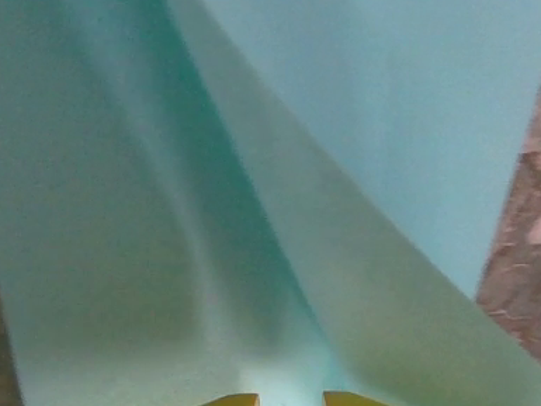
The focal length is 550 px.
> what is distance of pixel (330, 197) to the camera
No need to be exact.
~0.09 meters
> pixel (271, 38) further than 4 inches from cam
No
